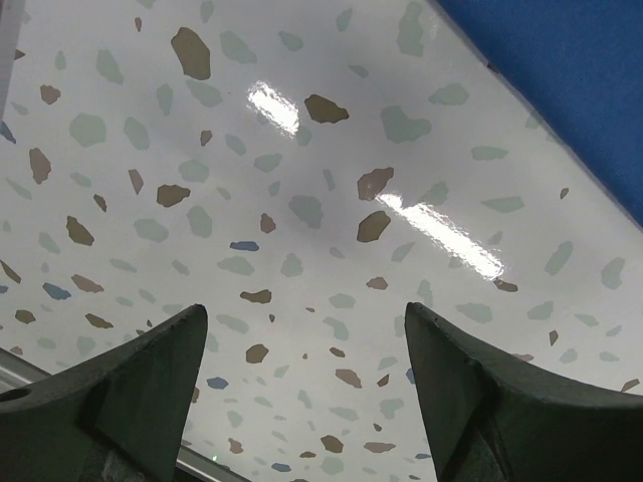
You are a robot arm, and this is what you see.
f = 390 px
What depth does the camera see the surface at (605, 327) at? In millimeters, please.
Approx. 203 mm

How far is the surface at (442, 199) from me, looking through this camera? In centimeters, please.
Approx. 18.2 cm

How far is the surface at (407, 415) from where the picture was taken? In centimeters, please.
Approx. 25.8 cm

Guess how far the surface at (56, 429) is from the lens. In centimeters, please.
Approx. 6.3 cm

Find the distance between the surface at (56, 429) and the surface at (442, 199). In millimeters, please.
Approx. 162 mm

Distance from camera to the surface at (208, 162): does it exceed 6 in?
Yes

